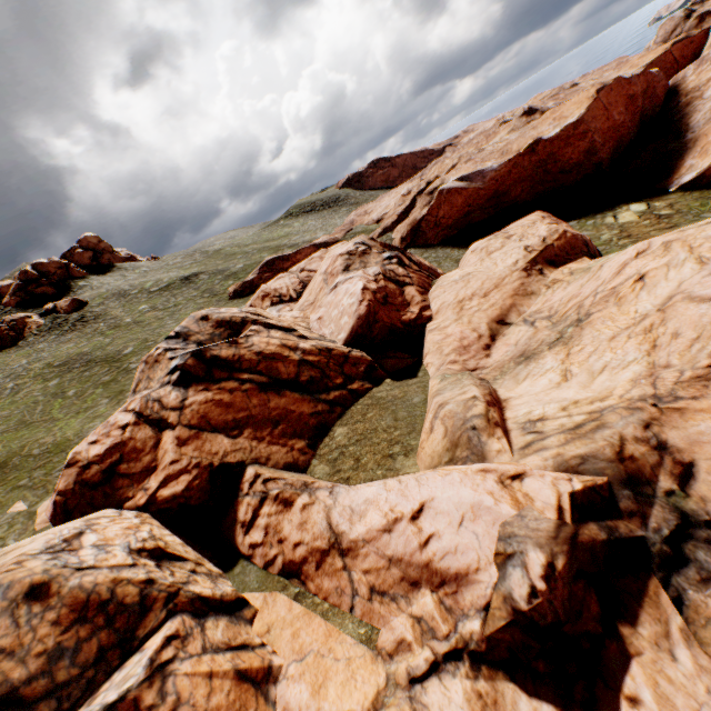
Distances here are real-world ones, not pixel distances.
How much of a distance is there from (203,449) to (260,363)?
5.58 metres

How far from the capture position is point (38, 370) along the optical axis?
37.8 metres

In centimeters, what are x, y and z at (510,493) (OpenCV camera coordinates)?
(483, 431, 1108)

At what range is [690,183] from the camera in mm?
32312

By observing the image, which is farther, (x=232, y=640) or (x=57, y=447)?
(x=57, y=447)

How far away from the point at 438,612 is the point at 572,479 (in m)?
5.63

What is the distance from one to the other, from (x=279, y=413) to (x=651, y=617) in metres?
15.4

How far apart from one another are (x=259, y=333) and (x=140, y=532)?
11.9m

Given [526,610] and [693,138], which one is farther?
[693,138]

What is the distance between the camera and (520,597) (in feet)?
29.4

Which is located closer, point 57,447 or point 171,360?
point 171,360

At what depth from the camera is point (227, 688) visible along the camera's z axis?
940cm

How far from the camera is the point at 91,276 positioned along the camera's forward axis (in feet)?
193

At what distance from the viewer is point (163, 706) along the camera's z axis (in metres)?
8.34

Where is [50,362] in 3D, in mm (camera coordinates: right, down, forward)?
(-33347, 790, 38875)

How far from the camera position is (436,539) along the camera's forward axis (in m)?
11.3

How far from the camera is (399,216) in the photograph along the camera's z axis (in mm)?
48969

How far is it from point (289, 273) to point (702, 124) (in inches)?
1778

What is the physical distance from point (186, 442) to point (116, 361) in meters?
24.4

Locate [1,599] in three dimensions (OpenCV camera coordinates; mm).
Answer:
(-9051, 6238, 9094)

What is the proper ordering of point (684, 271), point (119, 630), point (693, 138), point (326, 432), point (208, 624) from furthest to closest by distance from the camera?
point (693, 138) → point (326, 432) → point (684, 271) → point (208, 624) → point (119, 630)

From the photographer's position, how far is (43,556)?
34.4 feet

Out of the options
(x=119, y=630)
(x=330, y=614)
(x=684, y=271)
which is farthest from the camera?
(x=684, y=271)
